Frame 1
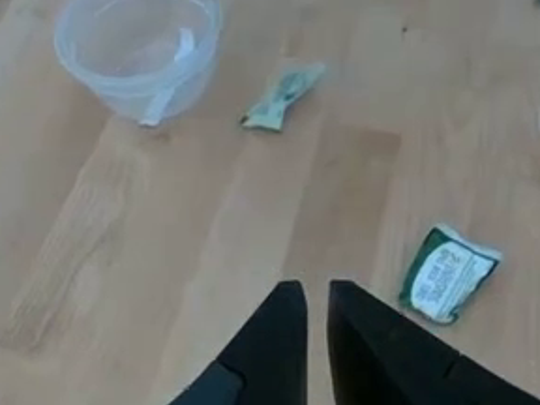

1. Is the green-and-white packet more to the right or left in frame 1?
right
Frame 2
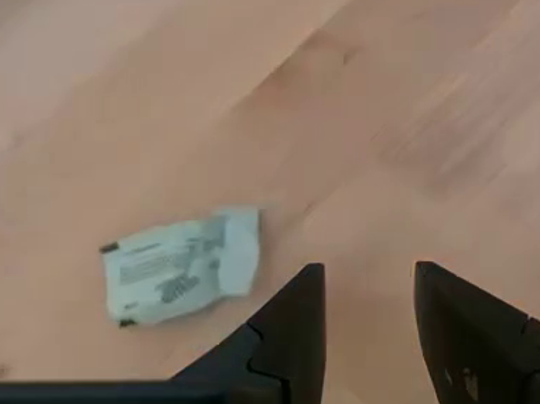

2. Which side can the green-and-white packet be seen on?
left
